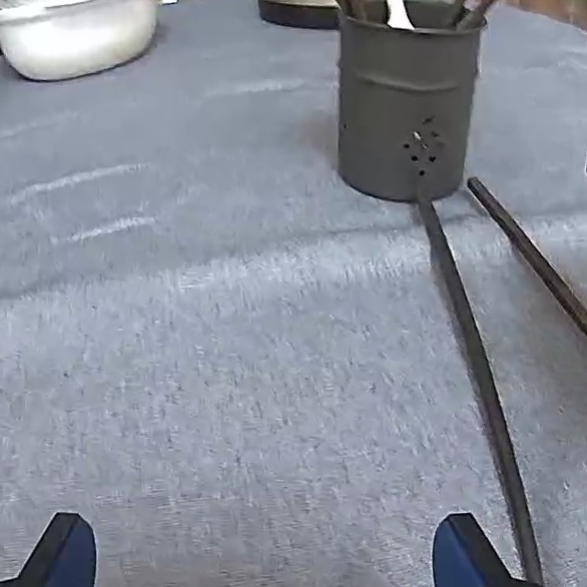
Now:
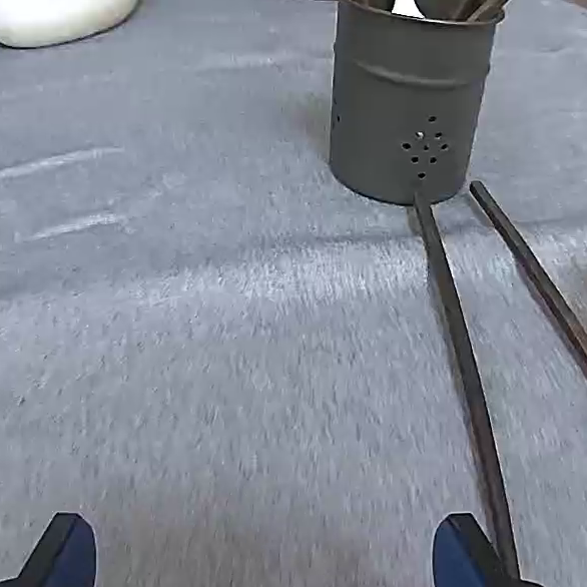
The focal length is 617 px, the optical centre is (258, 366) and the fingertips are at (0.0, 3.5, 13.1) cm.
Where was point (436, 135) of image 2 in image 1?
[433, 135]
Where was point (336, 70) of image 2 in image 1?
[340, 85]
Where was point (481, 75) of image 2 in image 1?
[470, 78]
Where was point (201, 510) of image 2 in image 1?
[233, 460]
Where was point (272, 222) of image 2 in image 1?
[289, 220]
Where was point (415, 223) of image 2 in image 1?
[418, 216]
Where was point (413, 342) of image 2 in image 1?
[420, 313]
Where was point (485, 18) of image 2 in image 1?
[470, 26]
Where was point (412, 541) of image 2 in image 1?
[426, 480]
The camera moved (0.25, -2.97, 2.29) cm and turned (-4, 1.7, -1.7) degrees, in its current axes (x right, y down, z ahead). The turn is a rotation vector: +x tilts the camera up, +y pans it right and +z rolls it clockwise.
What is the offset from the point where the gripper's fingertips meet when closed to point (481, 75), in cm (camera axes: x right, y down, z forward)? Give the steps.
In image 1: (470, 78)
Lens distortion: large, but it mostly cancels out here
Corrected for the turn = (470, 78) rotated by (4, -1.7, 1.7) degrees = (466, 33)
Shift in y = 33 − 75 = -42 px
Pixels from centre = 33 − 366 = -333 px
Depth = (focal length × move down − pixels from centre × move ahead) ÷ shift = (617 × (-2.97) − (-333) × 2.29) ÷ (-42) = (-1832.49 − (-762.57)) ÷ (-42) = -1069.92 ÷ (-42) = 25.5 cm
Right of the camera ≈ 10.5 cm
Down from the camera ≈ -13.7 cm
From the fingertips = (right, down, depth) − fingertips = (10.5, -13.7, 25.5) − (0.0, 3.5, 13.1) = (10.5, -17.2, 12.4) cm
Would closing now pinch that exact spot? no
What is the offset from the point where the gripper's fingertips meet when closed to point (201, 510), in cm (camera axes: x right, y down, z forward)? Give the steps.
In image 1: (233, 460)
Lens distortion: small
Corrected for the turn = (233, 460) rotated by (4, -1.7, 1.7) degrees = (213, 415)
Shift in y = 415 − 510 = -95 px
Pixels from centre = 415 − 366 = 49 px
Depth = (focal length × move down − pixels from centre × move ahead) ÷ shift = (617 × (-2.97) − 49 × 2.29) ÷ (-95) = (-1832.49 − 112.21) ÷ (-95) = -1944.7 ÷ (-95) = 20.5 cm
Right of the camera = (x − centre x) × depth ÷ focal length = (201 − 258) × 20.5 ÷ 617 = -1.9 cm
Down from the camera = (y − centre y) × depth ÷ focal length = (510 − 366) × 20.5 ÷ 617 = 4.8 cm
From the fingertips = (right, down, depth) − fingertips = (-1.9, 4.8, 20.5) − (0.0, 3.5, 13.1) = (-1.9, 1.3, 7.4) cm
Would closing now pinch that exact spot? no
